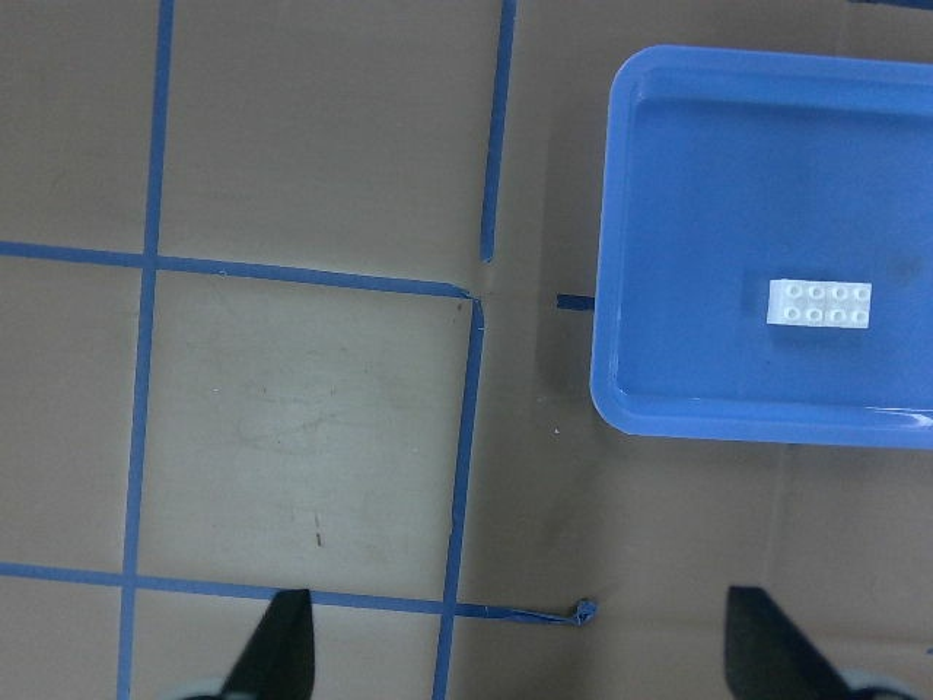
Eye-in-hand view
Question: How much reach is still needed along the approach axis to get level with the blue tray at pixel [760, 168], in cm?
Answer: 35.4 cm

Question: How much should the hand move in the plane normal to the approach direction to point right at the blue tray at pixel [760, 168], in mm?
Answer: Right 196 mm, up 153 mm

